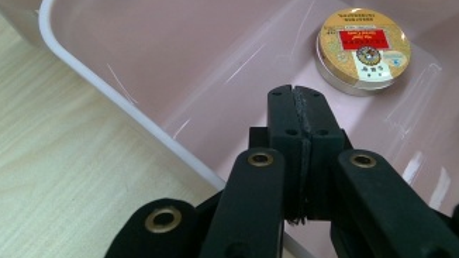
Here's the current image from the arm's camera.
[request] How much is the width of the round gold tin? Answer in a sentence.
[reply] Width-wise, the round gold tin comes in at 2.8 in.
